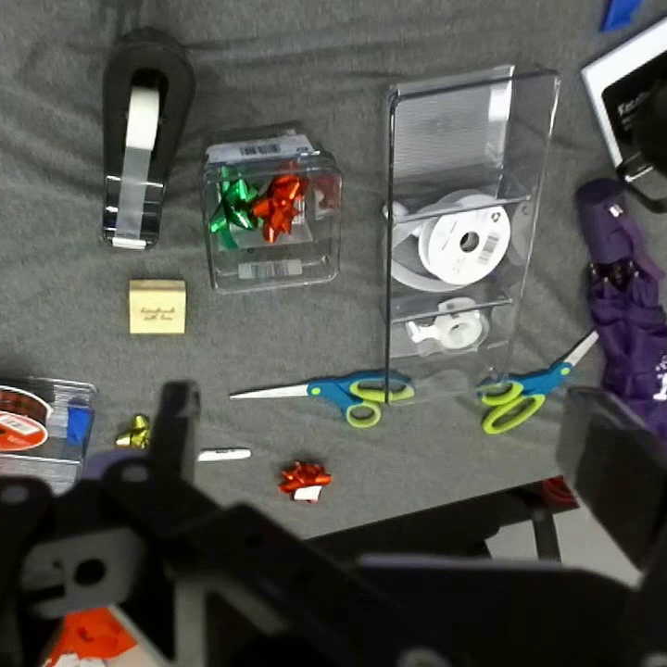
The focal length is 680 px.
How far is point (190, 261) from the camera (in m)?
0.632
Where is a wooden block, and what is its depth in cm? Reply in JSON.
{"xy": [157, 307], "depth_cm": 63.9}
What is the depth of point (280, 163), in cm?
50.1
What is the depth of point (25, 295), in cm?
63.9
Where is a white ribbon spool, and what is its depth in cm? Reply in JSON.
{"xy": [468, 240], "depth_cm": 63.0}
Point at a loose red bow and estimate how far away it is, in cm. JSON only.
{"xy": [305, 480], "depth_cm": 83.9}
